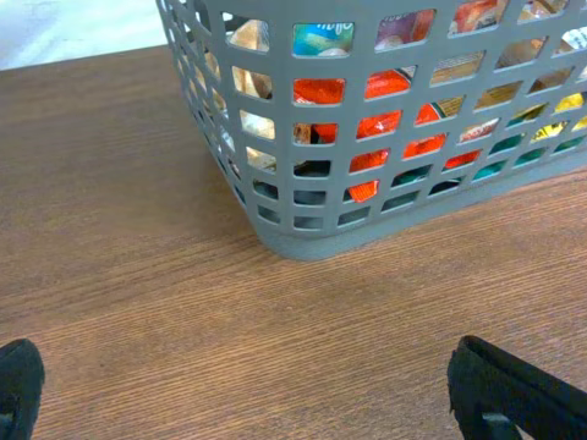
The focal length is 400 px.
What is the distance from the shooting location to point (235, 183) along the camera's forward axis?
26.5 centimetres

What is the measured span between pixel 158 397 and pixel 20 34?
1.666 feet

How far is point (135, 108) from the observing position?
424mm

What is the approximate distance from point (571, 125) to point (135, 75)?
0.45m

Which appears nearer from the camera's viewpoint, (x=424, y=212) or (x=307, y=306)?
(x=307, y=306)

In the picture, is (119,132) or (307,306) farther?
(119,132)

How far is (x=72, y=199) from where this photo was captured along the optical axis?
32.0 centimetres

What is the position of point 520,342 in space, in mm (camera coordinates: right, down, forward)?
(134, 73, 248)

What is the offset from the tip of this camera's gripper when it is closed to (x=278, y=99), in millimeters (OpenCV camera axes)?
(3, -86, 76)

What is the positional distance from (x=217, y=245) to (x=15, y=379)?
0.21 m

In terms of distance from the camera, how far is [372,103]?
0.577 feet

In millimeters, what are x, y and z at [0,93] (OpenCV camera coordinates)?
(-352, -153, 444)

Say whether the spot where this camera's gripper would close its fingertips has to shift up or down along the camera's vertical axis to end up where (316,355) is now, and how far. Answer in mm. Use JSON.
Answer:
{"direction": "down", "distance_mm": 46}

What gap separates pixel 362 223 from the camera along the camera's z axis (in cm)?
25.8

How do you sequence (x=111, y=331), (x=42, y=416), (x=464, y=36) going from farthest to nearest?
(x=111, y=331) → (x=42, y=416) → (x=464, y=36)

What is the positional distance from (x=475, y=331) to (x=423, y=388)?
5.3 cm

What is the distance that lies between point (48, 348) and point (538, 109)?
1.094 ft

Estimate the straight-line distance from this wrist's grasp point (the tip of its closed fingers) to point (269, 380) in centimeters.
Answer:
14.1

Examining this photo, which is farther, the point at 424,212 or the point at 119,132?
the point at 119,132

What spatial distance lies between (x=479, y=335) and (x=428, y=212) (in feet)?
0.31

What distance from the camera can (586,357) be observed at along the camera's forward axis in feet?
0.80

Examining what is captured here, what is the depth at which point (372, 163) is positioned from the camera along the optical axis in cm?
21.7

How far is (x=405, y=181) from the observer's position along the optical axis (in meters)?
0.25

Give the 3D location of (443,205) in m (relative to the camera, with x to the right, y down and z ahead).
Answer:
(0.111, -0.010, 0.306)

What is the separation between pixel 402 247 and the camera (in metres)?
0.30

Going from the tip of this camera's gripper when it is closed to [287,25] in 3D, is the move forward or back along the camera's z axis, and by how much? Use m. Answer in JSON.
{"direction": "forward", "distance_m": 0.050}

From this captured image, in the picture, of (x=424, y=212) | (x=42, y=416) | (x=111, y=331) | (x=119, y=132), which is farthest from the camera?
(x=119, y=132)
